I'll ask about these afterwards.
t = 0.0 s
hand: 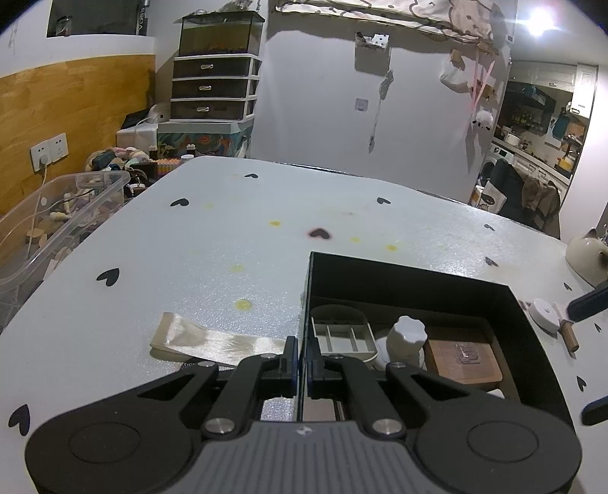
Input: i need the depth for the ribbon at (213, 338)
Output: Around 22 centimetres.
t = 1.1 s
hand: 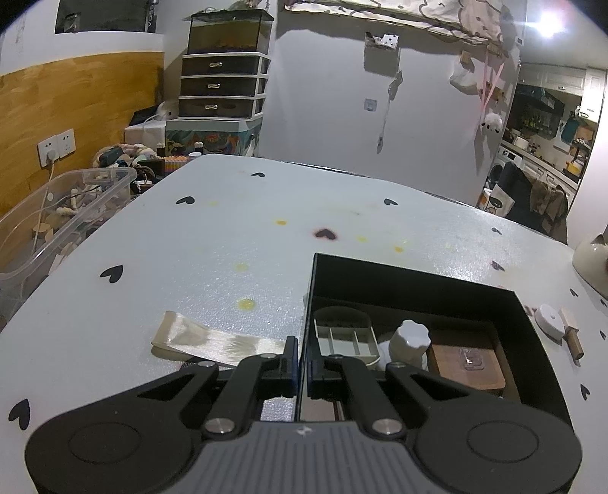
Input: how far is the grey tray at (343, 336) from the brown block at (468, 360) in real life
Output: About 12 centimetres apart.
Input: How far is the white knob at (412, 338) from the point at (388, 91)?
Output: Somewhere around 122 centimetres.
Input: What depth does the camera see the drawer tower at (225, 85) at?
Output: 89 centimetres or so.
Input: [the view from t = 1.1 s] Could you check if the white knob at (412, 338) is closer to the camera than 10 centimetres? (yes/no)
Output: No
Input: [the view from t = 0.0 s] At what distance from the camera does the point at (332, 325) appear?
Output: It's 23 centimetres away.
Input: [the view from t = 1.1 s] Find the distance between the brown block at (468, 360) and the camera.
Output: Somewhere near 22 centimetres.
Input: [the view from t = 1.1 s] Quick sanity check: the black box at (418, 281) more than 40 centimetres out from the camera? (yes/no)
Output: No
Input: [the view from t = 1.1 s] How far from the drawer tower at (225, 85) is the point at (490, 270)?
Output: I get 108 centimetres.
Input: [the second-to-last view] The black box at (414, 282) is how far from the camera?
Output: Depth: 23 centimetres.
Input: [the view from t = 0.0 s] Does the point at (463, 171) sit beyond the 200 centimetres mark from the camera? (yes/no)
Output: No
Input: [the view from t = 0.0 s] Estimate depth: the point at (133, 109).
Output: Maybe 96 centimetres.
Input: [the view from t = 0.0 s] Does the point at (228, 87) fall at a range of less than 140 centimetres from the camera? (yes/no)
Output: Yes
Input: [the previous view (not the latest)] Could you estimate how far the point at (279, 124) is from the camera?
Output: I'd estimate 117 centimetres.
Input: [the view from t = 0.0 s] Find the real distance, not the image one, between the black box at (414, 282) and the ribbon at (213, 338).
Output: 18 centimetres or so.
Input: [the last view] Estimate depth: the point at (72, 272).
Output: 25 centimetres.
